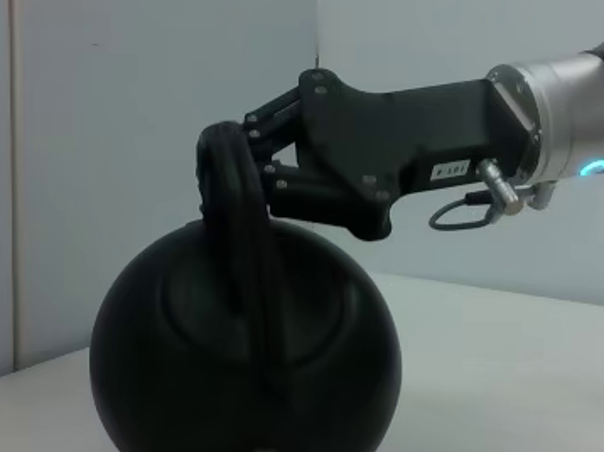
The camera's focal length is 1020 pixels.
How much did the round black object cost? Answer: The photo doesn't show what it cost, so I can't tell.
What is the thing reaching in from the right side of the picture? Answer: A robot arm with a gripper
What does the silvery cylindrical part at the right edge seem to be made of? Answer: Metal, by the look of it
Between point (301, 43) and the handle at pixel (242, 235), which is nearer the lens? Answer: the handle at pixel (242, 235)
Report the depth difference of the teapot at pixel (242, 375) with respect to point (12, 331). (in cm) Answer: approx. -28.8 cm
